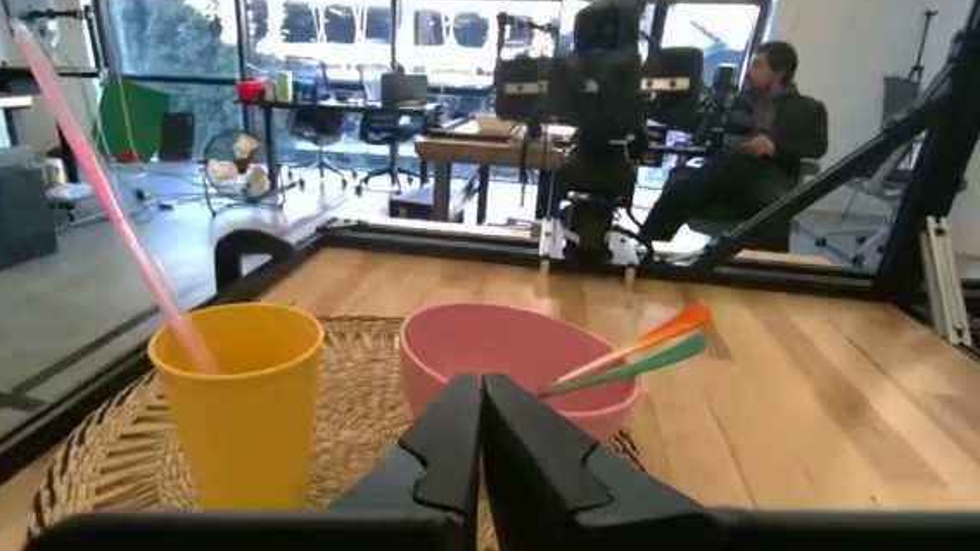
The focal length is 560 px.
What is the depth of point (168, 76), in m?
4.802
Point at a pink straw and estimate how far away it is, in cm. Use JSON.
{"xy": [175, 323], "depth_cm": 26.4}
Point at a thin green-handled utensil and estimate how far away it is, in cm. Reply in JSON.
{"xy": [690, 348], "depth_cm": 33.6}
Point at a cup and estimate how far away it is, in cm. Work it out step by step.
Pixel: (241, 408)
Edges: (168, 407), (313, 407)
Span in pixels = 313 − 168 = 145 px
Physical span ≈ 6.8 cm
Distance = focal length × physical span ÷ span in pixels = 560 × 6.8 ÷ 145 = 26.3 cm
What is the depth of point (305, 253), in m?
0.748
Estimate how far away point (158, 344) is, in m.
0.264
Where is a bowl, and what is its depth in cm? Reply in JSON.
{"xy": [464, 339], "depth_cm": 41.1}
